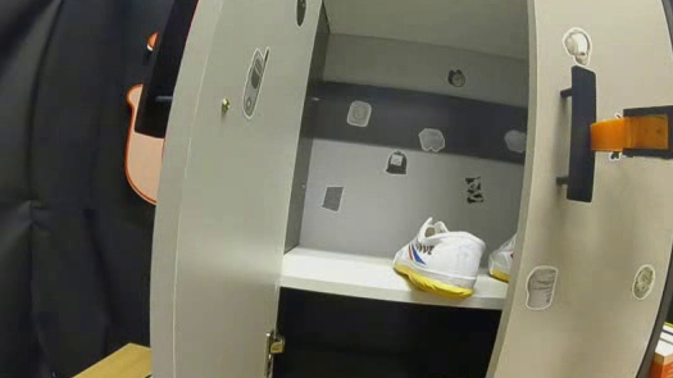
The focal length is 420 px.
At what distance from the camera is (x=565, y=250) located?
1.210ft

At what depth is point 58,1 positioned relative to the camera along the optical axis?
2.520ft

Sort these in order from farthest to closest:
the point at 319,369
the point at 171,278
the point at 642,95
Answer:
the point at 319,369 → the point at 642,95 → the point at 171,278

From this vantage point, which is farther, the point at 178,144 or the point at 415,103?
the point at 415,103

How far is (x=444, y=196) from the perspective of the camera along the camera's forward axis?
28.09 inches

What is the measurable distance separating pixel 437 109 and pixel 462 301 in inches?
16.59

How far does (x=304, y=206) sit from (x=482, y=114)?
1.239 ft

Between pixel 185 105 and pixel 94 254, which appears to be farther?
pixel 94 254

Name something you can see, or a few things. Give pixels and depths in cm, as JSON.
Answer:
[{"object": "shoe cabinet", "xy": [410, 147], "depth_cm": 71.7}]

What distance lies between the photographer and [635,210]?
0.376m

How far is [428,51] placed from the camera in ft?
2.337

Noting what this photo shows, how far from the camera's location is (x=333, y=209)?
72.4cm

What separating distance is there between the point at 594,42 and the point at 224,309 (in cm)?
47.9

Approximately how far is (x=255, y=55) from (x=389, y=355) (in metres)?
0.691

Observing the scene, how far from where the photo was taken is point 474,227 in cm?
71.0

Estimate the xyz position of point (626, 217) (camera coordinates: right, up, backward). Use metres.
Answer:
(0.323, -0.033, -0.375)

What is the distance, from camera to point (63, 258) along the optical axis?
32.38 inches

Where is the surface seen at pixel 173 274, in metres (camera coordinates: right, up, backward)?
(-0.081, -0.048, -0.188)
